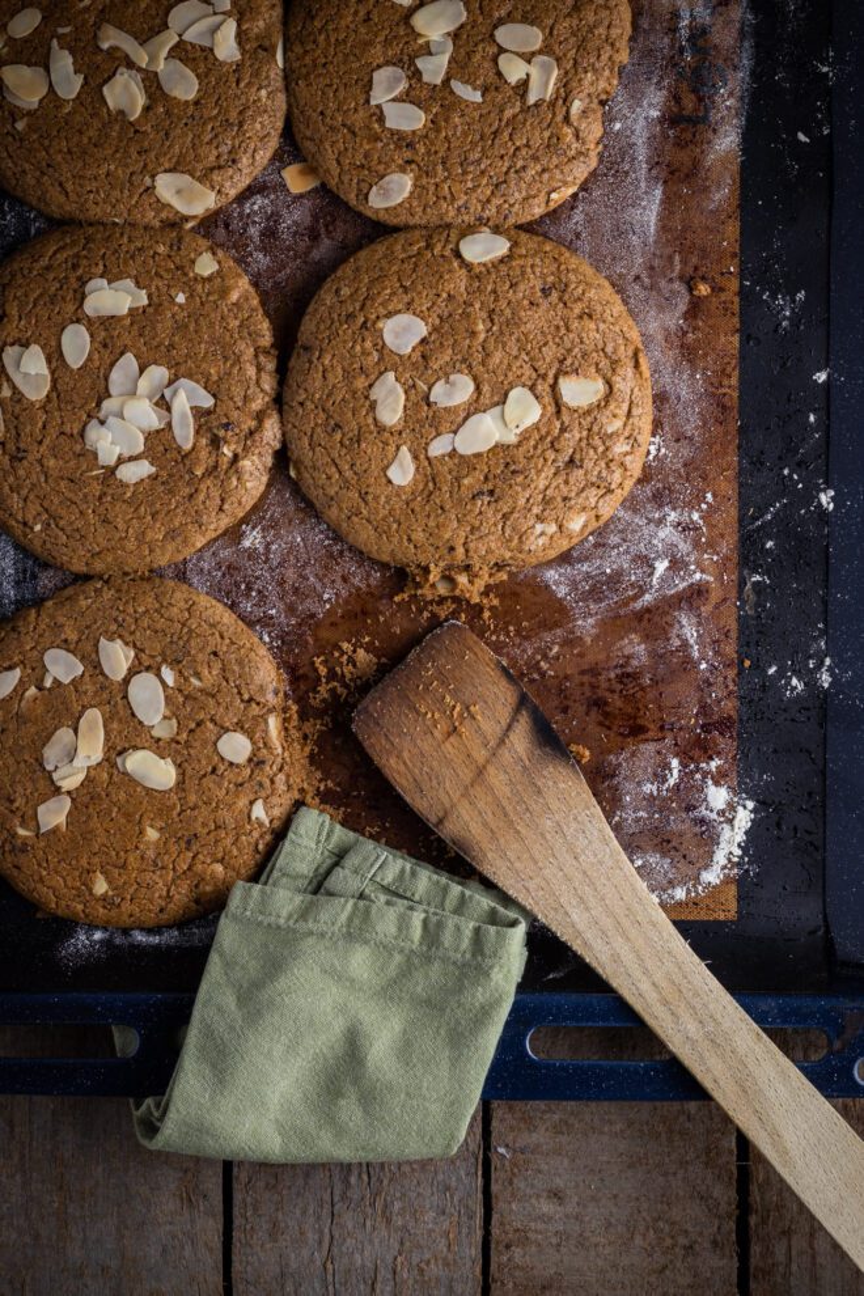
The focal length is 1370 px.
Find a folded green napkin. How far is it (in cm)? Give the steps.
Pixel: (342, 1009)
Edge pixels: (173, 1151), (483, 888)
Span in pixels = √((483 - 173)² + (1151 - 888)²) = 407 px
Real span ≈ 13.1 cm
Distance from the camera = focal length × real span / span in pixels = 1370 × 13.1 / 407 = 44.1 cm
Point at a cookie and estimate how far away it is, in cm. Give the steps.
Pixel: (466, 402)
Edge pixels: (286, 428), (647, 376)
Span in pixels = √((647 - 286)² + (428 - 376)²) = 365 px
Real span ≈ 12.1 cm
Distance from the camera = focal length × real span / span in pixels = 1370 × 12.1 / 365 = 45.4 cm
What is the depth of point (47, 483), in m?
0.456
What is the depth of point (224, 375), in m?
0.456
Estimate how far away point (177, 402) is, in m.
0.453
